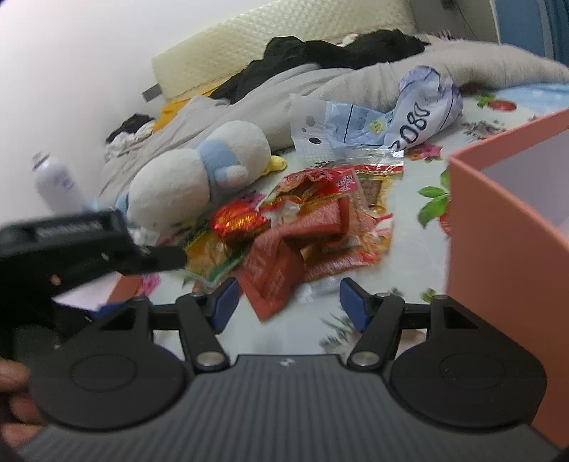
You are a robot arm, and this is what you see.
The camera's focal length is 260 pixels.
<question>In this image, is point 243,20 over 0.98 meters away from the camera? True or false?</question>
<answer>True</answer>
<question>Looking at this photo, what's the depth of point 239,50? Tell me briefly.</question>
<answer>Roughly 1.43 meters from the viewpoint.</answer>
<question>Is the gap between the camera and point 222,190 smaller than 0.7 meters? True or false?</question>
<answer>True</answer>
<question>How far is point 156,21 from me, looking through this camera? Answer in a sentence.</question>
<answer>It's roughly 1.30 meters from the lens.</answer>
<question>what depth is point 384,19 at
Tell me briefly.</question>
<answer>1.27 meters, roughly.</answer>
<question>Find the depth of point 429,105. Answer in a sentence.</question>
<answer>It's 0.31 meters away.</answer>
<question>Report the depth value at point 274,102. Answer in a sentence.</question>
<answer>It's 0.46 meters away.</answer>
